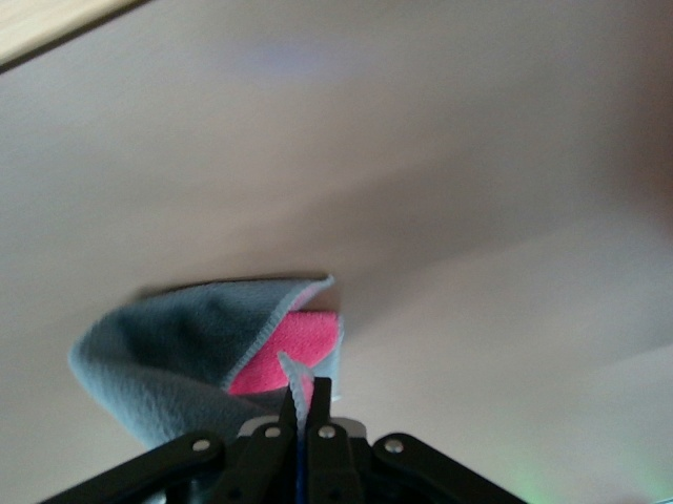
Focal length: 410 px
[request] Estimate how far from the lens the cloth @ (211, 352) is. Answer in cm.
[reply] about 22.1 cm
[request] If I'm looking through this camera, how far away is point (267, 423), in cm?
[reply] about 12.3 cm
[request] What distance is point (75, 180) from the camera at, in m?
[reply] about 0.185 m
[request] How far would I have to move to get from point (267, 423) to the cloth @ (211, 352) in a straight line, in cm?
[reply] about 10.9 cm
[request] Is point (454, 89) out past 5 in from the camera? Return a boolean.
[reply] true
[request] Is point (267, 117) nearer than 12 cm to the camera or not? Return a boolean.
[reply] false
